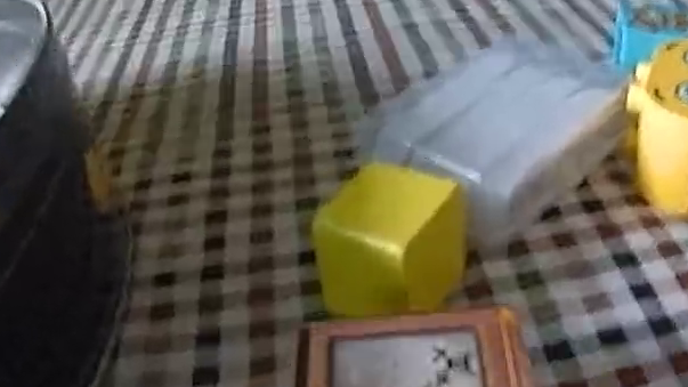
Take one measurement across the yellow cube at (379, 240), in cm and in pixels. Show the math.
Real size ≈ 3.7 cm
Edges: (310, 240), (466, 240)
Apparent size = 466 - 310 = 156 px
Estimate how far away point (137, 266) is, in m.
0.19
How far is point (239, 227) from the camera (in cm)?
20.2
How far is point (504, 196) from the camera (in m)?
0.18
